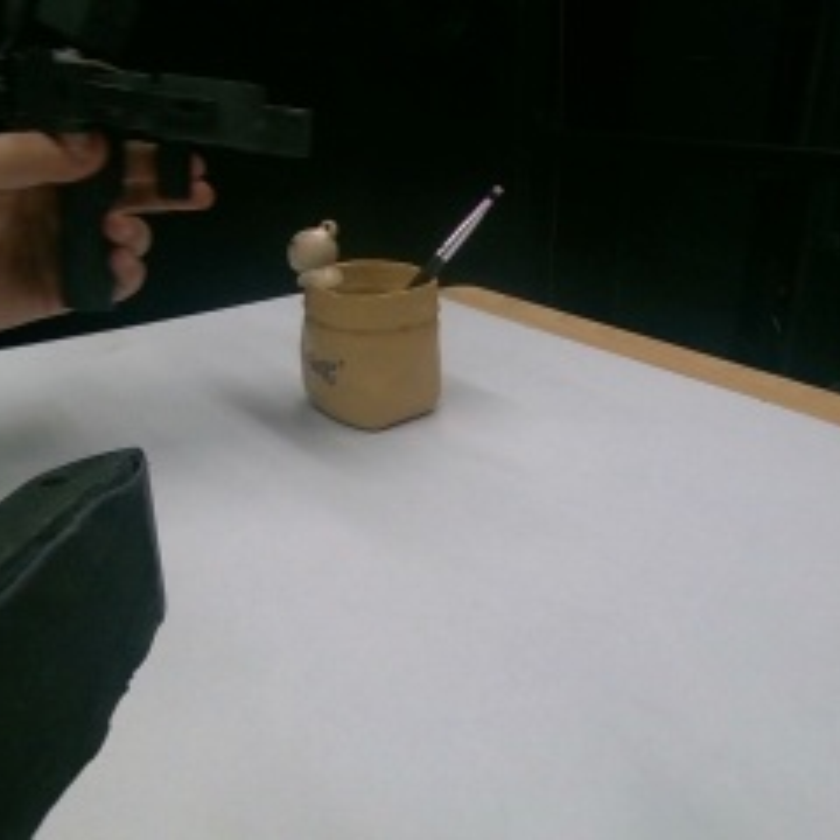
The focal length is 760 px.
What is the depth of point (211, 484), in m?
0.364
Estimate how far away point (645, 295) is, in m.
1.790
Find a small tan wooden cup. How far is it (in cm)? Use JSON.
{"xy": [372, 337], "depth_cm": 39.7}
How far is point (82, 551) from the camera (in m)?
0.072
